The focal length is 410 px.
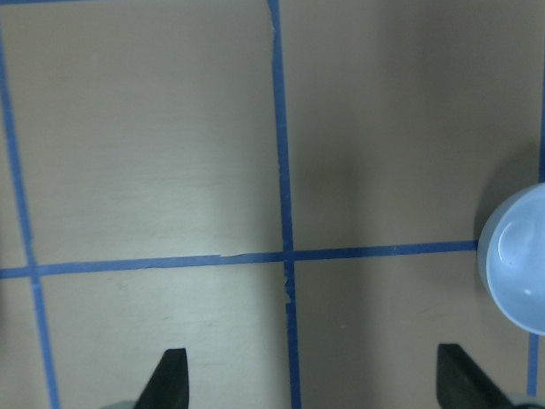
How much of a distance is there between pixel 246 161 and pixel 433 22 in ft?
0.66

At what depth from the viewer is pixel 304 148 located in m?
0.37

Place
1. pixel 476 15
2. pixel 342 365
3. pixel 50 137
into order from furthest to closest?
pixel 342 365 > pixel 50 137 > pixel 476 15

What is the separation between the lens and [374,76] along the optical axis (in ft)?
1.18

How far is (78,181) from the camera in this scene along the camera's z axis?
0.38 meters

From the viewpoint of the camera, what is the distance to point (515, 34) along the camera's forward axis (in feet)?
1.16

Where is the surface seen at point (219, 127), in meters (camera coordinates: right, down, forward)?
(-0.047, -0.069, 0.370)

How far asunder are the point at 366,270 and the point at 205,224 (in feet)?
0.52

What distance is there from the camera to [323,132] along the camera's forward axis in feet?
1.22

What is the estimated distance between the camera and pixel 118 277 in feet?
1.30

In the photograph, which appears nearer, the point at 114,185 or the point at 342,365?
the point at 114,185

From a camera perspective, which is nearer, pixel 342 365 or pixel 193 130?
pixel 193 130

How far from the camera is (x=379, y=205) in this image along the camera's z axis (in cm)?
38.3

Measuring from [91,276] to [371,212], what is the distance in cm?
27.3

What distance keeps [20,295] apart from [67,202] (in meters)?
0.11

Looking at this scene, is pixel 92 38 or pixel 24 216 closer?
pixel 92 38

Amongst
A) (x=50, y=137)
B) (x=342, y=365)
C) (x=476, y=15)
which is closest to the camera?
(x=476, y=15)

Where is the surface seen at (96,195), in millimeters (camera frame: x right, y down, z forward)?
(-161, -8, 382)

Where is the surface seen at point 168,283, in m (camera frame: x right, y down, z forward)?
(-0.100, 0.076, 0.398)

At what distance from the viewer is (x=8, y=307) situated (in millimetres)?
403

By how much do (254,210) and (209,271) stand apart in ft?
0.24

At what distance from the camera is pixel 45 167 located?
1.237ft

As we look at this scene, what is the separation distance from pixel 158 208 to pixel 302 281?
0.501ft
